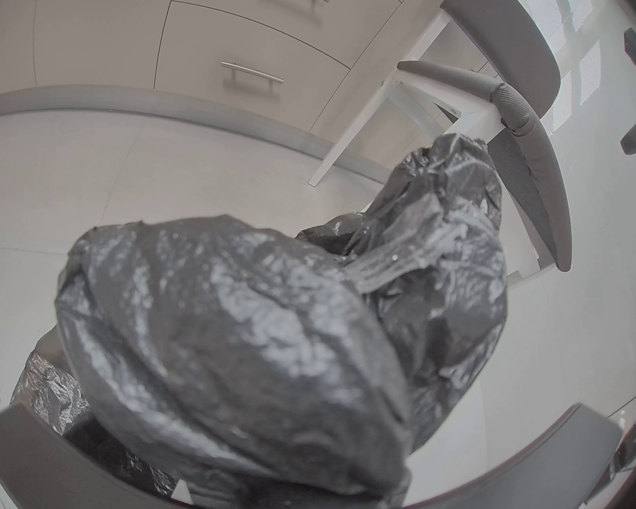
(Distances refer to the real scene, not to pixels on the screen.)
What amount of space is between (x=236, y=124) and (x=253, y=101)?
0.127 metres

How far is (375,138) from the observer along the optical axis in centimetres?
63.9

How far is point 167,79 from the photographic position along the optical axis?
0.975ft

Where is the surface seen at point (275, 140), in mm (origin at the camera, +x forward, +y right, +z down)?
(622, -139, -391)

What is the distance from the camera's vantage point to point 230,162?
48.4 centimetres

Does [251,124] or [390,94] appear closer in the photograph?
[390,94]

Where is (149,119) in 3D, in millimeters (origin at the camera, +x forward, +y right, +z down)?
(385, -472, -390)

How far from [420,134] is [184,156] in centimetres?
79.0

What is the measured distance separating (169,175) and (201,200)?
4.16 inches

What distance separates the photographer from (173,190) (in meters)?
0.359

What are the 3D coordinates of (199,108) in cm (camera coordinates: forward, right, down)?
(43.3, -32.7, -41.9)

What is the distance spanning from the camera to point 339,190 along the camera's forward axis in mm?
715

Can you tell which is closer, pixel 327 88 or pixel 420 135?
pixel 327 88

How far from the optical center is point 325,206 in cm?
62.1

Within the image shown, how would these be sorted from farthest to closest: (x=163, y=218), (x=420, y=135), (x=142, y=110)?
(x=420, y=135), (x=142, y=110), (x=163, y=218)

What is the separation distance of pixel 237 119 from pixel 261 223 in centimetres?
35.6

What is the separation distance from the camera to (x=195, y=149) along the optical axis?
1.431 feet

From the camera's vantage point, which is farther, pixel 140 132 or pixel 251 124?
pixel 251 124

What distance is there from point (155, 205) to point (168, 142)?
0.709ft

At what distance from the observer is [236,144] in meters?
0.530

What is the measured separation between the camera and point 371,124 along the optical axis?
0.583 meters

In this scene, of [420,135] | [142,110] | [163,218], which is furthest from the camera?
[420,135]

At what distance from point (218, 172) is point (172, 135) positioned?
18.9 centimetres
